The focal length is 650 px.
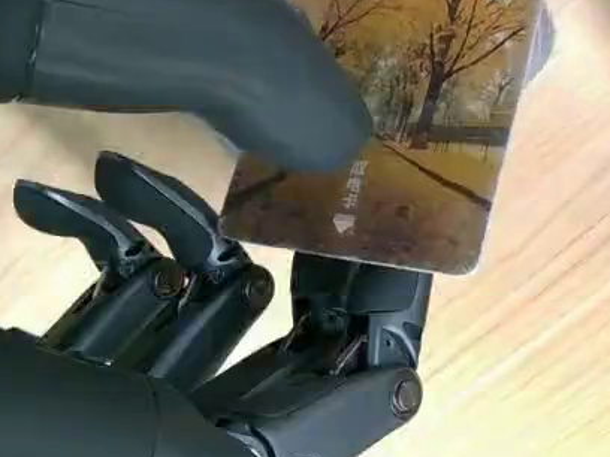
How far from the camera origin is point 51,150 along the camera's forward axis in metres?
0.228

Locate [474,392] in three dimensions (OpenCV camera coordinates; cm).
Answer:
(6.8, 6.5, 25.1)

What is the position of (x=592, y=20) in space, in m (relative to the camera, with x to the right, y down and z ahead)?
(0.092, -0.067, 0.201)

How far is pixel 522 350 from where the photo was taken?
0.805 feet

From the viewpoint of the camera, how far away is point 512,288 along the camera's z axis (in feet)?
0.772

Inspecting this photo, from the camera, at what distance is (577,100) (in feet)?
0.690

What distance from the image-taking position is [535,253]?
0.757 ft

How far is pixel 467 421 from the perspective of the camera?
25.6 cm

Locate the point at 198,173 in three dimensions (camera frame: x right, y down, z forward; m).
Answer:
(-0.037, -0.019, 0.231)

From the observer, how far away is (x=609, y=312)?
241mm

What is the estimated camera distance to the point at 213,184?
0.233 metres

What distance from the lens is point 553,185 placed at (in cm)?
22.1
